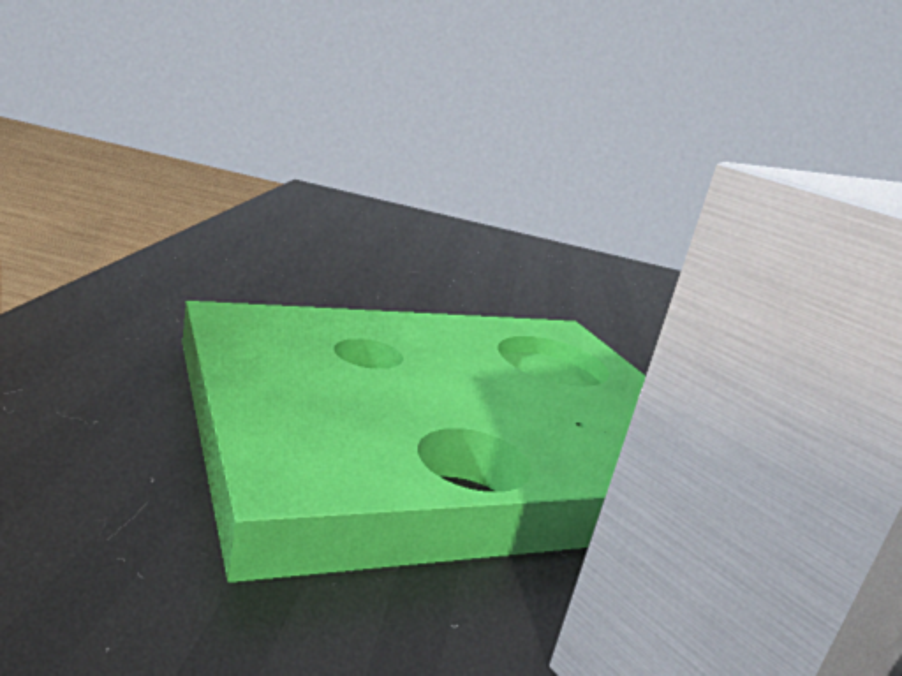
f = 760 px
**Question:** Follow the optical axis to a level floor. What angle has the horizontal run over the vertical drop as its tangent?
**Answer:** 69 deg

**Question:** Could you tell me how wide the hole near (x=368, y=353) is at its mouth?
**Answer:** 30 mm

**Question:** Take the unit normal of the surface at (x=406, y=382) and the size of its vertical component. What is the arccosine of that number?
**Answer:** 0 deg

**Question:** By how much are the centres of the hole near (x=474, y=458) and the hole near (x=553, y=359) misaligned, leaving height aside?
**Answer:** 114 mm

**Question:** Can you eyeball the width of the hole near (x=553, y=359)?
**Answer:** 55 mm

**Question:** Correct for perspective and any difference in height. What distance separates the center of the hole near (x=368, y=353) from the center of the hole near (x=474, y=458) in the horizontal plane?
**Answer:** 85 mm

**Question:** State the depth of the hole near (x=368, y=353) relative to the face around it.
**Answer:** 12 mm

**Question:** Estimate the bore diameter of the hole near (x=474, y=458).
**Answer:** 41 mm

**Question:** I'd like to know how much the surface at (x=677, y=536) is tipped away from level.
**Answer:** 90 deg

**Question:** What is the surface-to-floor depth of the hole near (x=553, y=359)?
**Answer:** 9 mm

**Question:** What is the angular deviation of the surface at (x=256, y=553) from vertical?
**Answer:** 0 deg

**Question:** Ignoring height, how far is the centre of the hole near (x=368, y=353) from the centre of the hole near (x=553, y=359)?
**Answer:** 93 mm

